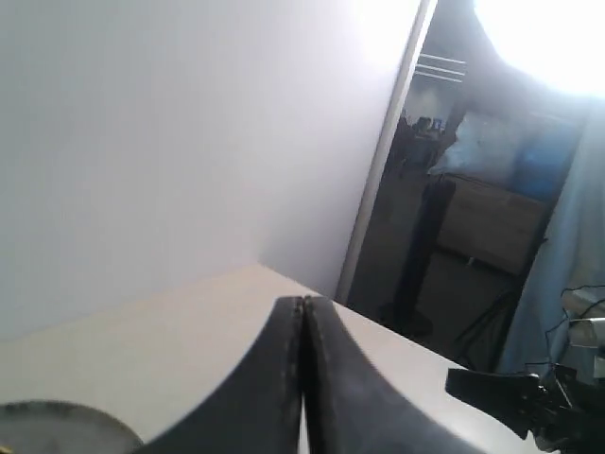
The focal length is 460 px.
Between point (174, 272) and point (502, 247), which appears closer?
point (174, 272)

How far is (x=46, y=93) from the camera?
53.1 centimetres

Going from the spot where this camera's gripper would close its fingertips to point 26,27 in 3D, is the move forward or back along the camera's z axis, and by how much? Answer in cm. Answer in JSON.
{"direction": "forward", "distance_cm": 36.4}

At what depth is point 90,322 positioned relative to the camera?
733 millimetres

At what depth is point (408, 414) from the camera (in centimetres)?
6.8

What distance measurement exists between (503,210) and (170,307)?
2488 mm

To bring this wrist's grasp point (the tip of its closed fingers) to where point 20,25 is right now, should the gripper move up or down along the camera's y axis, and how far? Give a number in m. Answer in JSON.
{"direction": "up", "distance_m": 0.216}

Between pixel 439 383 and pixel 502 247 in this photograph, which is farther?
pixel 502 247

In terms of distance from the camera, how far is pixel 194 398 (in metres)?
0.623

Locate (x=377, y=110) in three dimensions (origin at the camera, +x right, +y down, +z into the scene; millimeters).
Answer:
(219, -273, 1328)

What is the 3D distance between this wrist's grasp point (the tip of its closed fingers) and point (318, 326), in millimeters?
24

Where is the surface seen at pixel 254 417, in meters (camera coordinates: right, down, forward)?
(-0.007, 0.030, 0.066)

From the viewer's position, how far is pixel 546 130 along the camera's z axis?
6.766ft

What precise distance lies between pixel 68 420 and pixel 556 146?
215.1cm

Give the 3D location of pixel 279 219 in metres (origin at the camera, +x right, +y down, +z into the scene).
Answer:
(-0.051, 0.033, 1.107)

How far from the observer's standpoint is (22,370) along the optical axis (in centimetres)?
60.1

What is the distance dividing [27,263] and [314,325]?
0.622 meters

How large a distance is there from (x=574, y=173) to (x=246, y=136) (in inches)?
58.71

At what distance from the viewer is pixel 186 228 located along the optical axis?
83.8 centimetres

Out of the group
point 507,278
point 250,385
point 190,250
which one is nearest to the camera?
point 250,385

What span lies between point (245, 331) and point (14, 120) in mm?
481

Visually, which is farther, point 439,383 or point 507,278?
point 507,278

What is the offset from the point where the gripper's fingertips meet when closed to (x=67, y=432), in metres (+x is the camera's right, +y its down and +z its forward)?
(-0.262, 0.221, 0.405)

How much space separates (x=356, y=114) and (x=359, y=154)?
5.91 inches

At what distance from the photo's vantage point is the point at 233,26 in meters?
0.736

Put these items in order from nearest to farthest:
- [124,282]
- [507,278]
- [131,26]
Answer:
[131,26], [124,282], [507,278]

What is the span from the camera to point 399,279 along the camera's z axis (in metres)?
2.612
